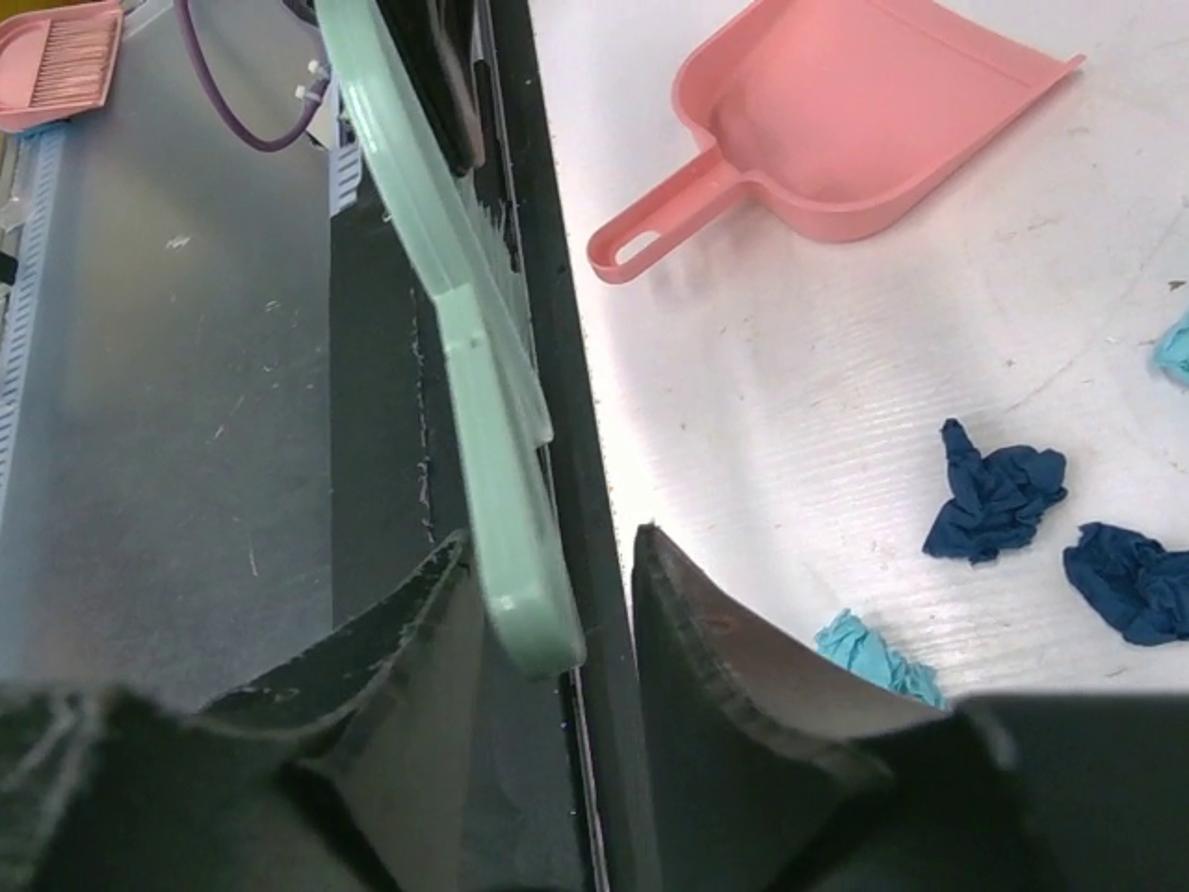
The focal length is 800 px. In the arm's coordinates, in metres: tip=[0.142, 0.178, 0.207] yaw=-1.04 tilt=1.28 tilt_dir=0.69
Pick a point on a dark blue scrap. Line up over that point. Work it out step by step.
Dark blue scrap: pixel (1007, 482)
Going straight down, the gripper lands at: (557, 548)
Offset right in the image ≈ 0.084 m
Offset up in the image ≈ 0.054 m
Image right, in the arm's axes = (cos(yaw), sin(yaw)) = (cos(-1.04), sin(-1.04)) = (0.506, -0.862)
Image up, in the arm's axes = (-sin(yaw), cos(yaw)) = (0.862, 0.506)
Move = offset right × image right + offset up × image up = 0.084 × (0.506, -0.862) + 0.054 × (0.862, 0.506) = (0.089, -0.045) m
Goal = tip + move = (0.142, 0.178) + (0.089, -0.045) = (0.231, 0.133) m
Length of the move = √(0.089² + (-0.045)²) = 0.100 m
Lined up already (within 0.02 m)? 0.100 ≥ 0.02, so no
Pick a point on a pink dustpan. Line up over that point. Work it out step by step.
Pink dustpan: pixel (844, 97)
Going straight down, the gripper lands at: (557, 548)
Offset right in the image ≈ 0.050 m
Offset up in the image ≈ 0.256 m
Image right, in the arm's axes = (cos(yaw), sin(yaw)) = (cos(-1.04), sin(-1.04)) = (0.506, -0.862)
Image up, in the arm's axes = (-sin(yaw), cos(yaw)) = (0.862, 0.506)
Move = offset right × image right + offset up × image up = 0.050 × (0.506, -0.862) + 0.256 × (0.862, 0.506) = (0.246, 0.086) m
Goal = tip + move = (0.142, 0.178) + (0.246, 0.086) = (0.388, 0.264) m
Length of the move = √(0.246² + 0.086²) = 0.261 m
Lined up already (within 0.02 m)? 0.261 ≥ 0.02, so no
